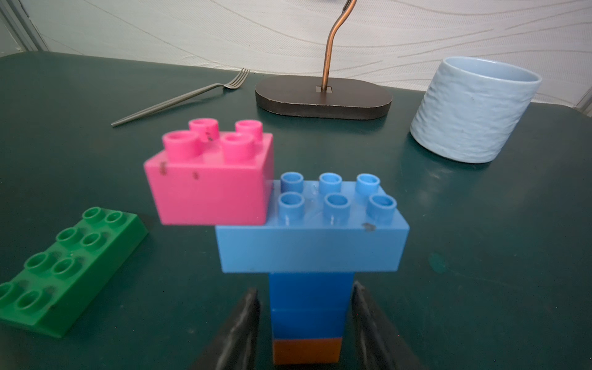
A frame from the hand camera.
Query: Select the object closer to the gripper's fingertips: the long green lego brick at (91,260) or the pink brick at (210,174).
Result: the pink brick
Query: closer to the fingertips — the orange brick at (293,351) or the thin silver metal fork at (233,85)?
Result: the orange brick
